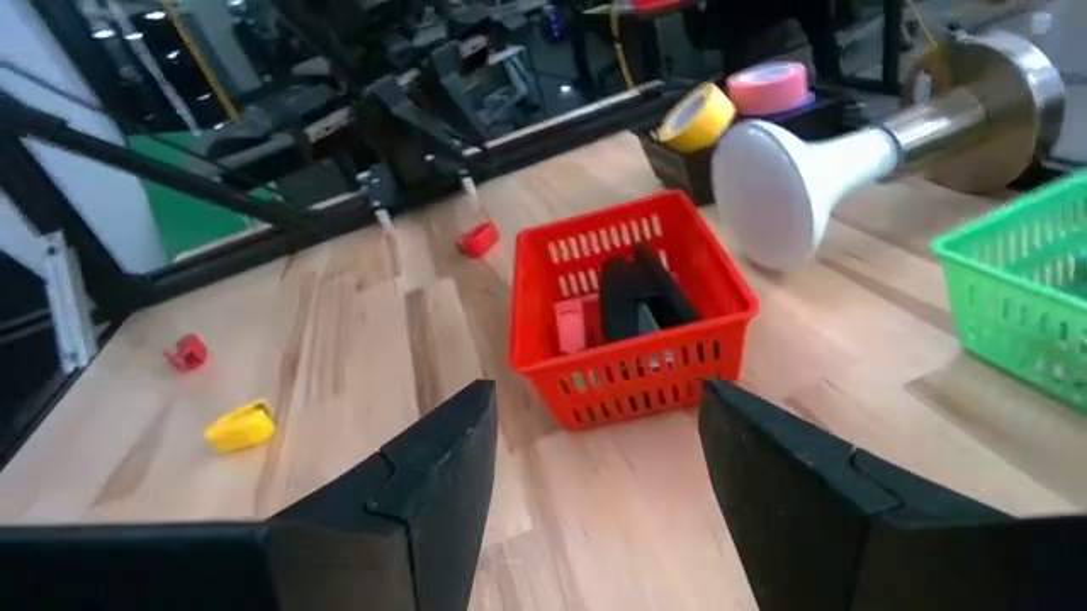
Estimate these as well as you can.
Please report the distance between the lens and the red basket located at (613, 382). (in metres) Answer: Somewhere near 0.263 metres.
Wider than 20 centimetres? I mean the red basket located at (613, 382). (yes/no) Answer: no
